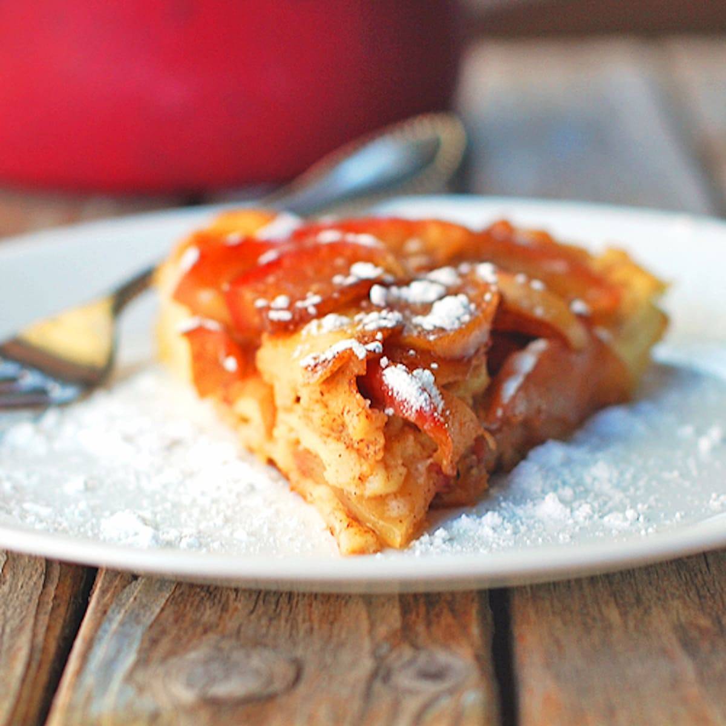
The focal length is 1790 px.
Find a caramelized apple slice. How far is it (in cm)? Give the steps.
Location: (402, 237)
Endpoints: (295, 230), (471, 246)
Apparent span = sqrt((471 - 295)^2 + (246 - 230)^2) = 177 px
Real span: about 3.9 cm
Depth = focal length * real span / apparent span = 1790 * 3.9 / 177 = 39.4 cm
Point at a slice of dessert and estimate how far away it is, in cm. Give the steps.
Location: (400, 352)
Endpoints: (161, 348), (647, 356)
Apparent span = sqrt((647 - 161)^2 + (356 - 348)^2) = 486 px
Real span: about 10.1 cm
Depth = focal length * real span / apparent span = 1790 * 10.1 / 486 = 37.2 cm
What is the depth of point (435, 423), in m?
0.341
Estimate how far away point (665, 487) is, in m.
0.352
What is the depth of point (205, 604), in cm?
32.1
